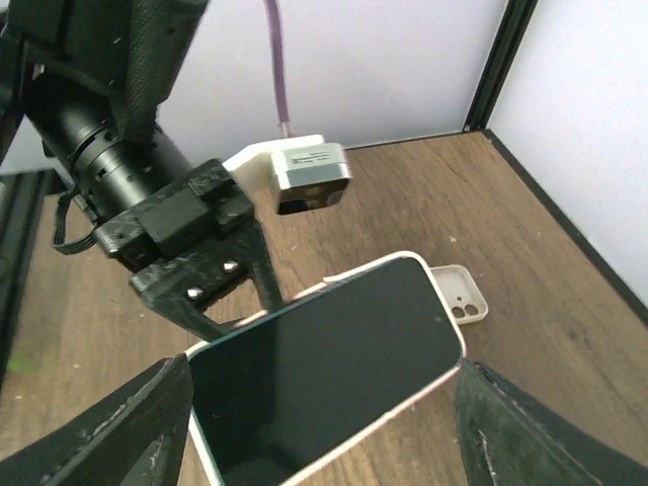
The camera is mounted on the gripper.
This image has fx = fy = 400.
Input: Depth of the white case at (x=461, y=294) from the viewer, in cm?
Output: 48.2 cm
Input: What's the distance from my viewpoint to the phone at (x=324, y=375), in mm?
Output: 195 mm
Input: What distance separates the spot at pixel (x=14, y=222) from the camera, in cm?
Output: 53.0 cm
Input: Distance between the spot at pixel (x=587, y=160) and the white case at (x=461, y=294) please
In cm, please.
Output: 27.1 cm
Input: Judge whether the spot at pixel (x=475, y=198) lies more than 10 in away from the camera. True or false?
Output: true
